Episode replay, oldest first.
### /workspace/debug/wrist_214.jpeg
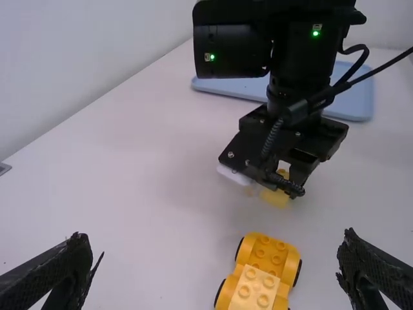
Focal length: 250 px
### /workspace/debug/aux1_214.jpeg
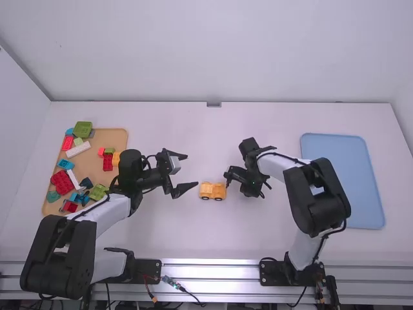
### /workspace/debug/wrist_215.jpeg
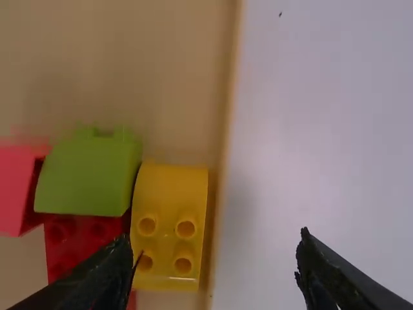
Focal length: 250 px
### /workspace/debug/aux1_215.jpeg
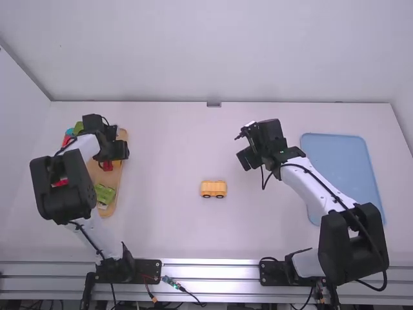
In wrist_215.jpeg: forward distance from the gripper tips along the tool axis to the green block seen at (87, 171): 1.5 cm
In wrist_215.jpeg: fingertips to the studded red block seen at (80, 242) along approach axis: 0.9 cm
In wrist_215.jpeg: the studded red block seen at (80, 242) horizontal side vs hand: Left
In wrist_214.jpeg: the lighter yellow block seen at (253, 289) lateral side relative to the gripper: Right
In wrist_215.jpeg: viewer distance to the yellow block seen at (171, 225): 10.5 cm
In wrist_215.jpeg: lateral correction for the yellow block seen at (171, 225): 1.7 cm left
